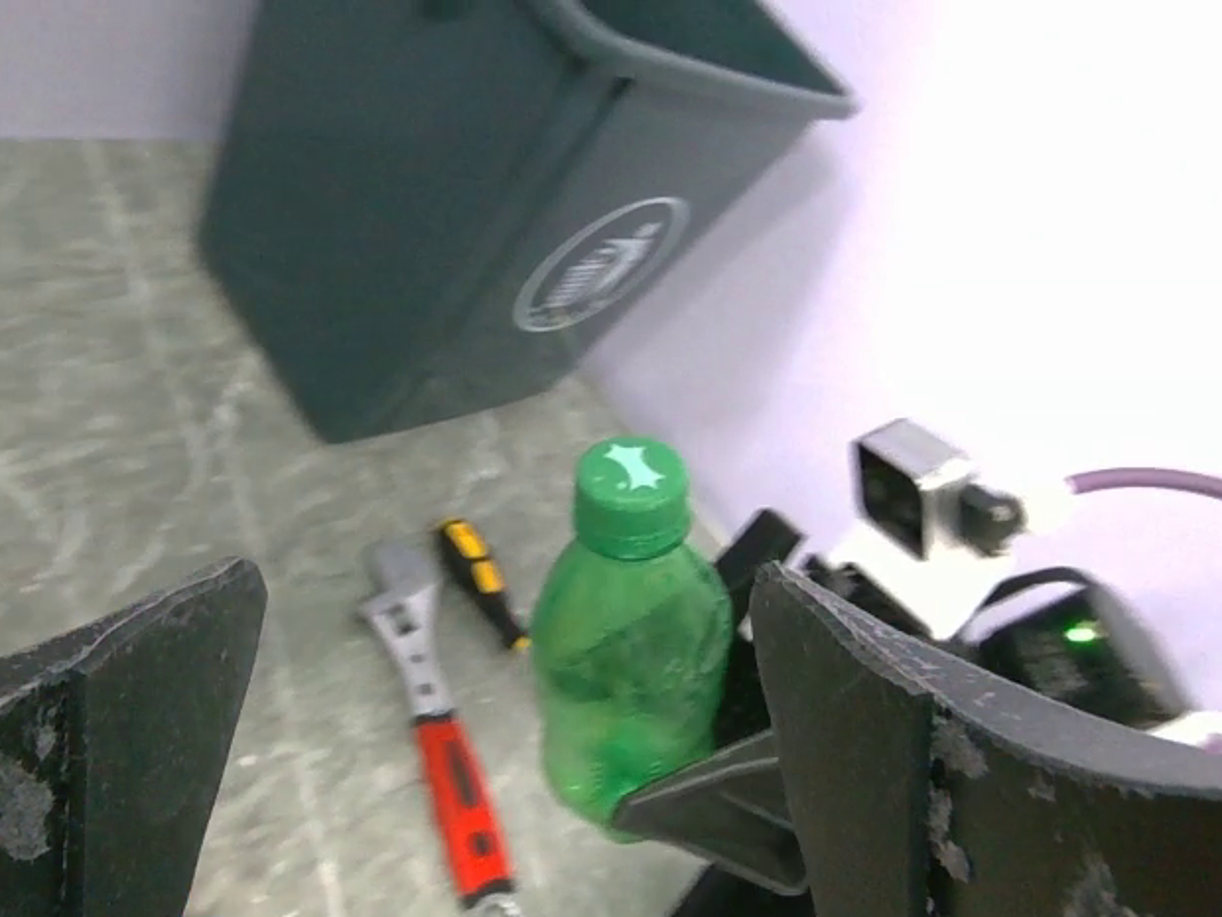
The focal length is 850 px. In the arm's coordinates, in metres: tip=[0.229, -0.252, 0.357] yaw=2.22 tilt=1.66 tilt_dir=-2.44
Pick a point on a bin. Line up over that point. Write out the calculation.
Bin: pixel (489, 152)
Where the gripper would land: below the image
Offset right in the image ≈ 0.016 m
Offset up in the image ≈ 0.317 m
Image right, in the arm's axes = (cos(yaw), sin(yaw)) = (cos(2.22), sin(2.22)) = (-0.605, 0.797)
Image up, in the arm's axes = (-sin(yaw), cos(yaw)) = (-0.797, -0.605)
Move = offset right × image right + offset up × image up = 0.016 × (-0.605, 0.797) + 0.317 × (-0.797, -0.605) = (-0.262, -0.179) m
Target = tip + move = (0.229, -0.252) + (-0.262, -0.179) = (-0.033, -0.431) m
Length of the move = √((-0.262)² + (-0.179)²) = 0.317 m
Lined up already (within 0.02 m)? 0.317 ≥ 0.02, so no
